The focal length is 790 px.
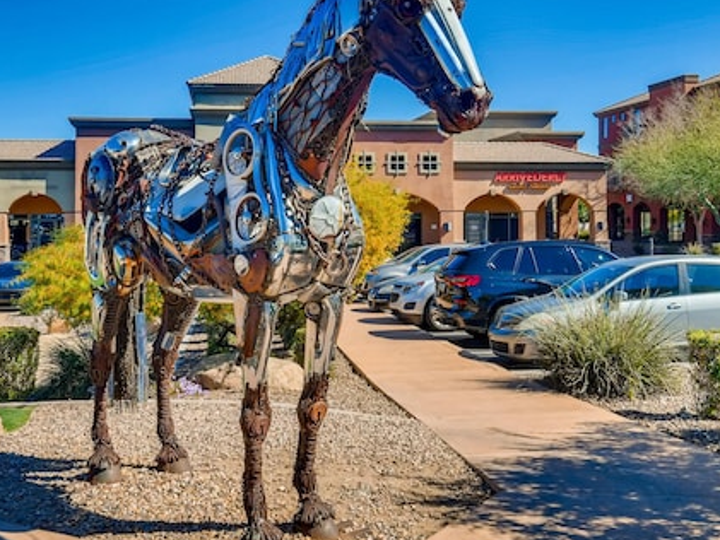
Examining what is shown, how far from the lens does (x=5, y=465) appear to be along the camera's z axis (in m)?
6.26

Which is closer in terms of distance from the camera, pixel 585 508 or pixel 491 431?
pixel 585 508

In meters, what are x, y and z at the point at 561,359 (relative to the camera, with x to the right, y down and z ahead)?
(2.39, 1.06, 9.52)

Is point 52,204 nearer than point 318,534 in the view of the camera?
No

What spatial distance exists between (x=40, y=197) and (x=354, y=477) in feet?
149

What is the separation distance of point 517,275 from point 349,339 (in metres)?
3.30

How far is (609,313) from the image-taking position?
969 centimetres

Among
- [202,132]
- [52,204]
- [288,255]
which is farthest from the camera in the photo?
[52,204]

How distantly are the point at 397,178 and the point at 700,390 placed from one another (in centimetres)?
3579

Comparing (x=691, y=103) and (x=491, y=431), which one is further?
(x=691, y=103)

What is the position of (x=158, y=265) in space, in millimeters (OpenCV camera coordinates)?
(-1345, -30, 5241)

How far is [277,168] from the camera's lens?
411 cm

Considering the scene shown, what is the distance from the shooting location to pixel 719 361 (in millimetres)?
7994

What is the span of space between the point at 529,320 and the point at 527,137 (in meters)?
47.9

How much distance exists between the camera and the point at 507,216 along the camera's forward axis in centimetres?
4865

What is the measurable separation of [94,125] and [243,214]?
1599 inches

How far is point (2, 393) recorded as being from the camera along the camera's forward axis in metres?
9.99

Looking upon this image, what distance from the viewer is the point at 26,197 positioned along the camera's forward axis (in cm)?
4633

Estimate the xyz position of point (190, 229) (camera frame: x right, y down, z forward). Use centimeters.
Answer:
(-101, -24, 466)

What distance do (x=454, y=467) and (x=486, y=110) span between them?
3.59 meters

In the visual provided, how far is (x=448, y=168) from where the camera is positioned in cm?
4433

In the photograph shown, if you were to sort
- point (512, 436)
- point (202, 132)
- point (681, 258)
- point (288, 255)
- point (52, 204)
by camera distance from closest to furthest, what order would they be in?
point (288, 255), point (512, 436), point (681, 258), point (202, 132), point (52, 204)

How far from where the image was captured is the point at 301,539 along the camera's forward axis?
181 inches
